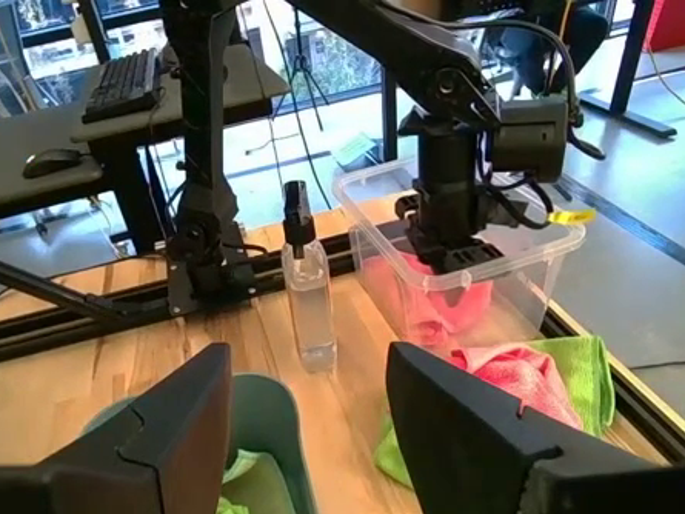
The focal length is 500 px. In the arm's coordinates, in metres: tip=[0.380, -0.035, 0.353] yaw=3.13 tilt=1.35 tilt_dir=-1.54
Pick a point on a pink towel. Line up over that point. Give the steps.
Pink towel: pixel (511, 367)
Spot straight below the gripper: below the image
Error right in the image ≈ 0.170 m
Error up in the image ≈ 0.257 m
Image right, in the arm's axes = (cos(yaw), sin(yaw)) = (cos(3.13), sin(3.13)) = (-1.000, 0.012)
Image up, in the arm's axes = (-sin(yaw), cos(yaw)) = (-0.012, -1.000)
Move = error right · image right + error up · image up = 0.170 · (-1.000, 0.012) + 0.257 · (-0.012, -1.000) = (-0.173, -0.255) m
Goal = tip + move = (0.380, -0.035) + (-0.173, -0.255) = (0.207, -0.290) m
Length of the move = √((-0.173)² + (-0.255)²) = 0.308 m
Lined up before the move (within 0.02 m)? 0.308 ≥ 0.02, so no
